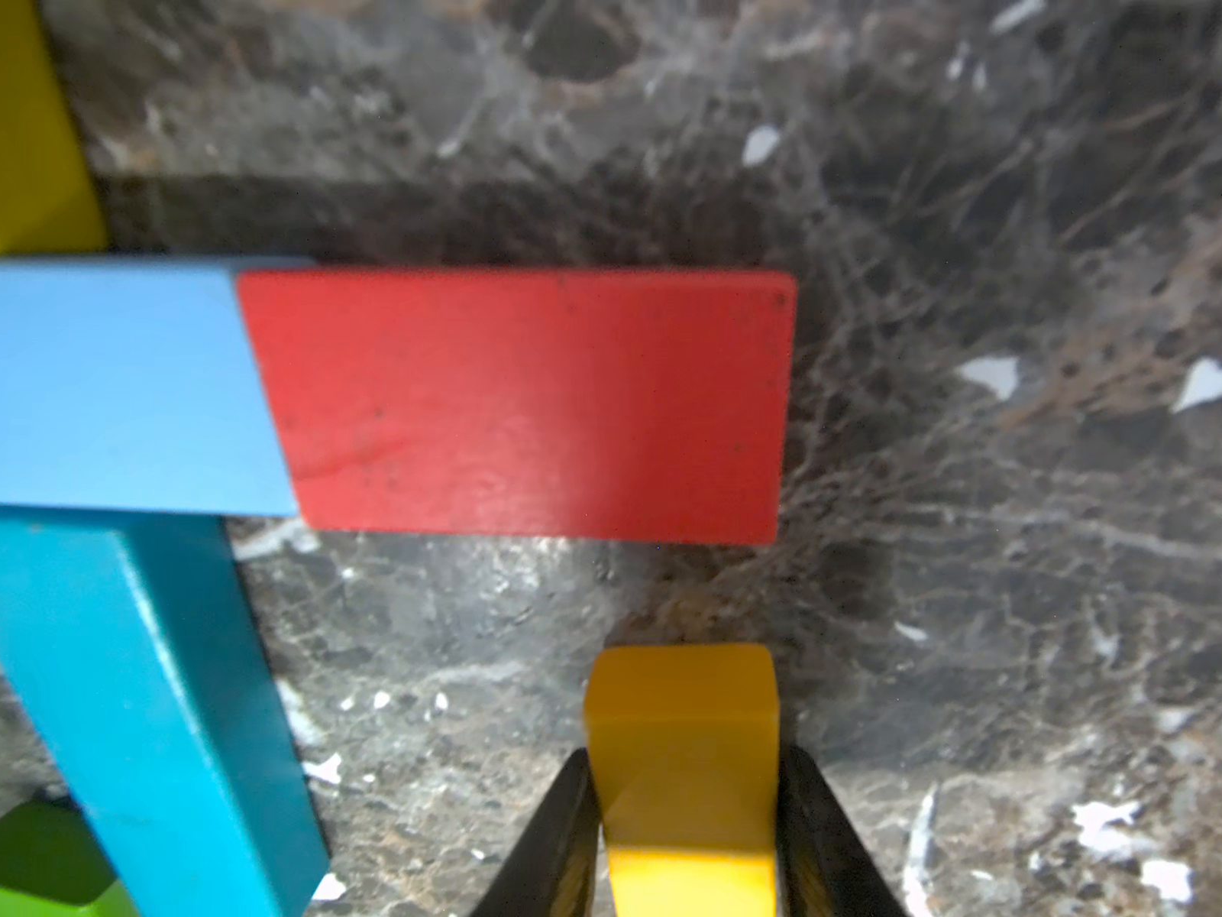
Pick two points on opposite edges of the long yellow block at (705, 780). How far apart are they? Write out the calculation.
Actual size ≈ 2.8 cm
Endpoints: (594, 780), (777, 780)
Apparent size = 777 - 594 = 183 px
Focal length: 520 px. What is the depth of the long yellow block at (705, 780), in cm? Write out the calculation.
Distance = focal length * actual size / apparent size = 520 * 2.8 / 183 = 8.0 cm
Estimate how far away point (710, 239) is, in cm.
6.4
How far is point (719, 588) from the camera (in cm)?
8.4
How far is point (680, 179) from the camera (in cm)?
6.2
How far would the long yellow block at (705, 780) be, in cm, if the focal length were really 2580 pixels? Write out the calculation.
Distance = focal length * actual size / apparent size = 2580 * 2.8 / 183 = 39.5 cm
